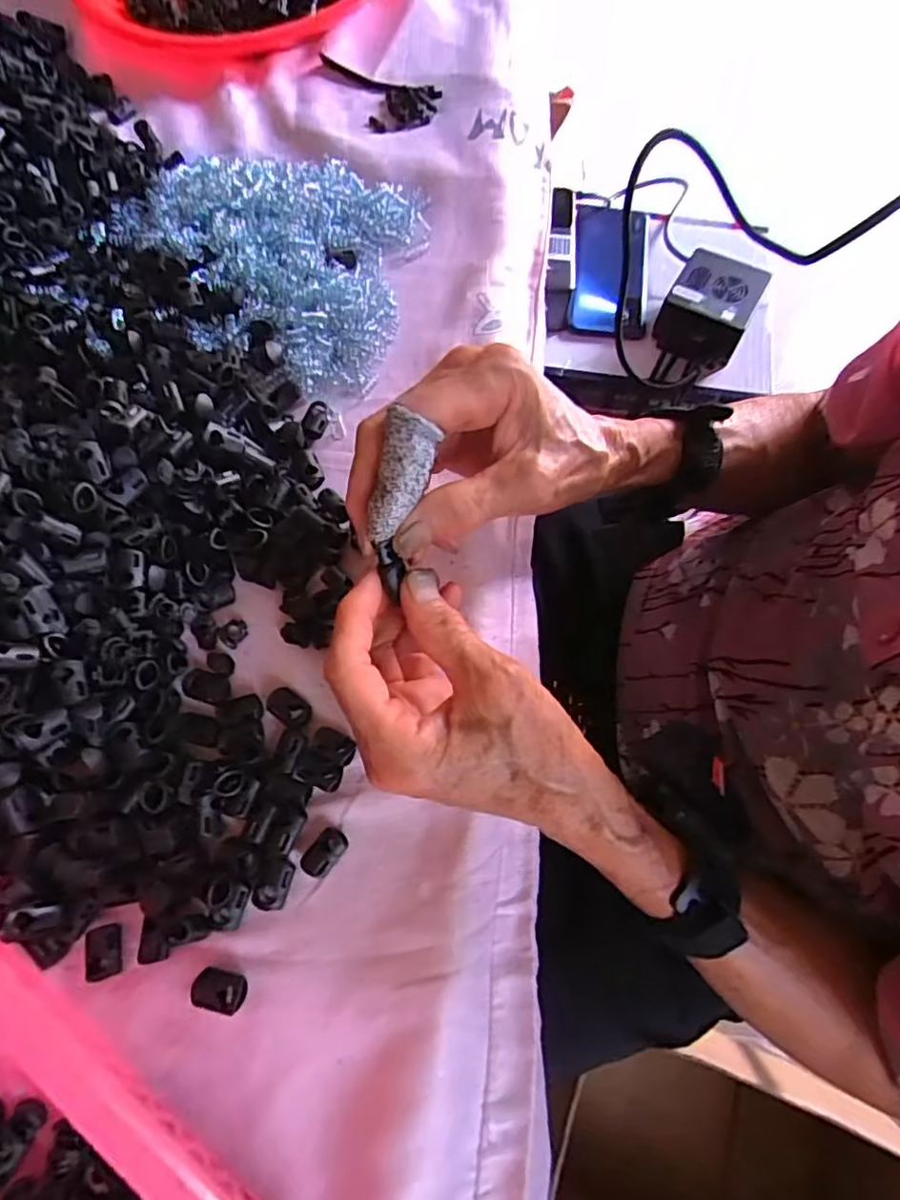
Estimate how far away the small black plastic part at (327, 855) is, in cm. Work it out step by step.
Edge pixels: (342, 830), (305, 874)
Actual size ≈ 2.5 cm
Apparent size = √((342 − 305)² + (874 − 830)²) = 57 px
Focal length ≈ 590 px
Distance = focal length × actual size ÷ apparent size = 590 × 2.5 ÷ 57 = 25.9 cm
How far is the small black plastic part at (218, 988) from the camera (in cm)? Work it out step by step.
Edge pixels: (192, 984), (246, 997)
Actual size ≈ 2.3 cm
Apparent size = √((246 − 192)² + (997 − 984)²) = 56 px
Distance = focal length × actual size ÷ apparent size = 590 × 2.3 ÷ 56 = 24.2 cm
